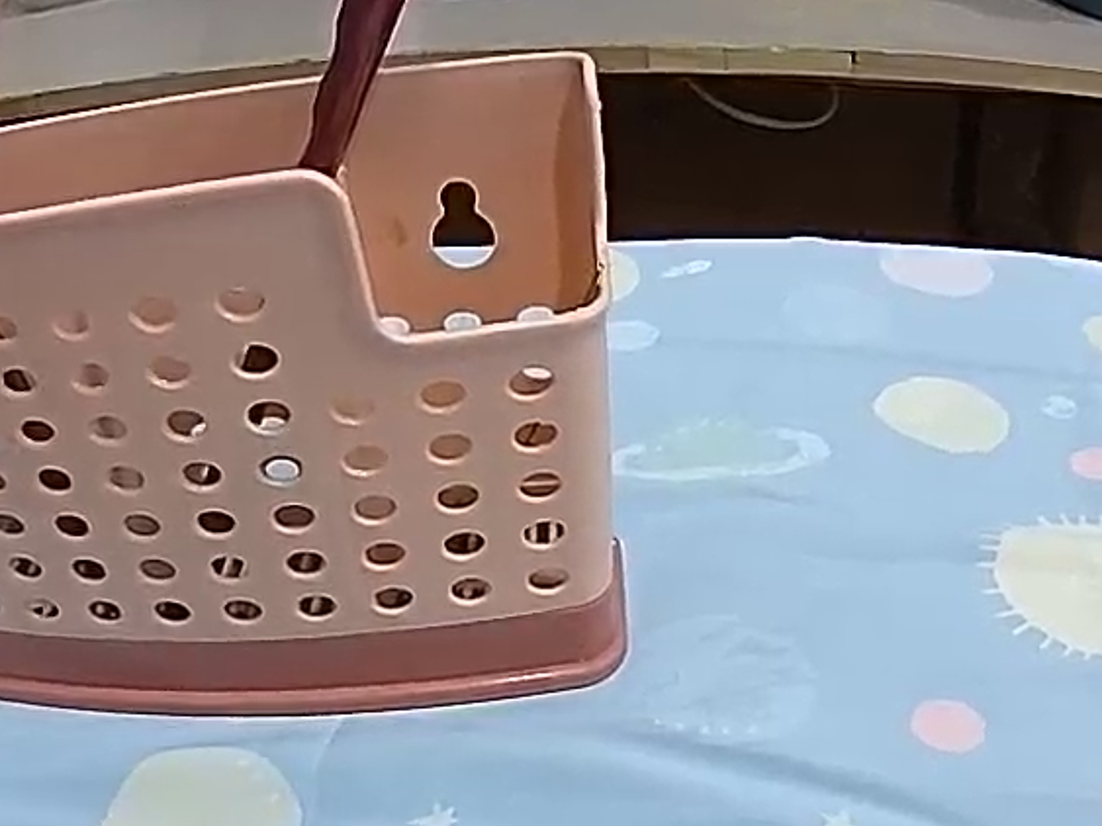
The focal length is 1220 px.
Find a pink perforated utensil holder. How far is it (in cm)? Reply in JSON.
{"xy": [226, 427], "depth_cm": 26.6}
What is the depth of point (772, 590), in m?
0.33
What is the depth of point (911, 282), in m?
0.45
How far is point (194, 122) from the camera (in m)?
0.28
